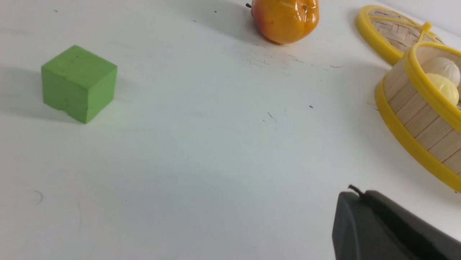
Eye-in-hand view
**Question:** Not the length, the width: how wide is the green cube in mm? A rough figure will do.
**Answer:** The green cube is approximately 51 mm in width.

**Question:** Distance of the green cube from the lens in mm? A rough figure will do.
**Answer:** The green cube sits 209 mm from the camera.

